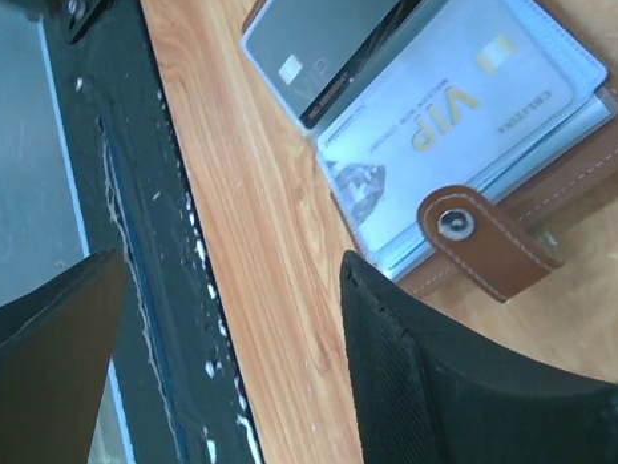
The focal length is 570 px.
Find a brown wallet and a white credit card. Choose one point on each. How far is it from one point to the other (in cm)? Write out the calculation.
Brown wallet: pixel (491, 251), depth ≈ 16.2 cm
White credit card: pixel (471, 95), depth ≈ 18.4 cm
Difference in the image plane ≈ 4.8 cm
Depth difference = 18.4 − 16.2 = 2.2 cm
Straight-line distance = √(difference in the image plane² + depth difference²) = √(4.8² + 2.2²) = 5.3 cm
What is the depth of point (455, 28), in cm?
18.8
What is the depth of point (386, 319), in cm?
9.5
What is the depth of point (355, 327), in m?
0.12
